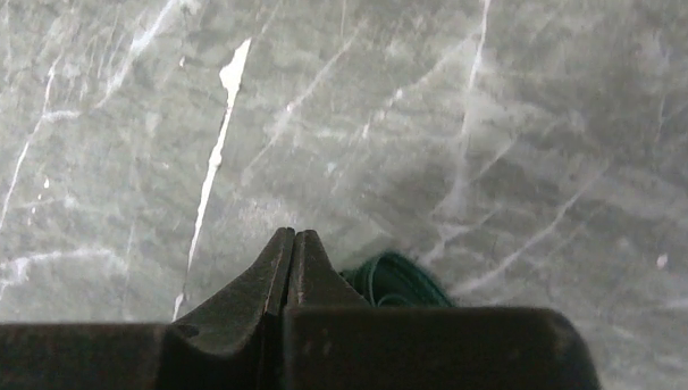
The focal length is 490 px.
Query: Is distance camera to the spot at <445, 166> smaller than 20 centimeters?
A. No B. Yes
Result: B
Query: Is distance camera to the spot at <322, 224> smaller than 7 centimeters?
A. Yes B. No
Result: B
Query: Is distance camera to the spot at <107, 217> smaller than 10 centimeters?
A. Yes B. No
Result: B
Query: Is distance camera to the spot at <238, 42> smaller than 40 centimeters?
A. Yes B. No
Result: A
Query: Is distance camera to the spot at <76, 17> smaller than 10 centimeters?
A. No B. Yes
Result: A
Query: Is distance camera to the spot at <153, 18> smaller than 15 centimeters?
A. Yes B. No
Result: B
